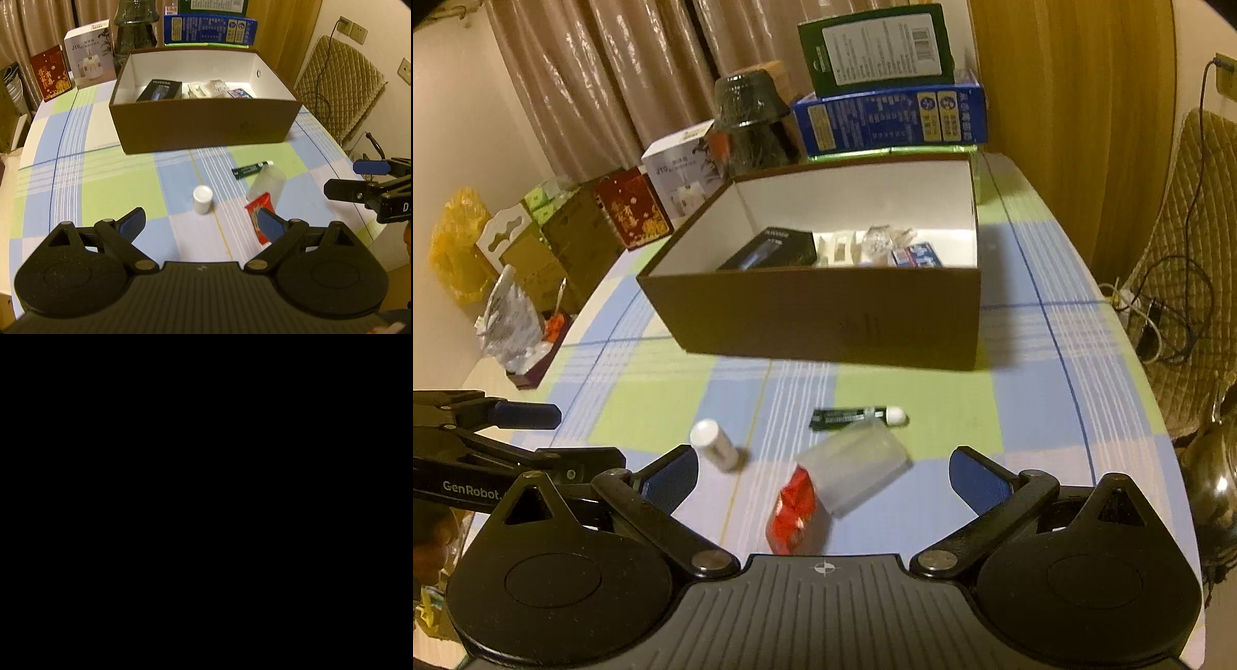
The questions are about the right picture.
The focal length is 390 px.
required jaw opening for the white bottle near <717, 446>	28 millimetres
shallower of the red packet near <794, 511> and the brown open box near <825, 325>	the red packet
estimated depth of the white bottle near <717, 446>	306 millimetres
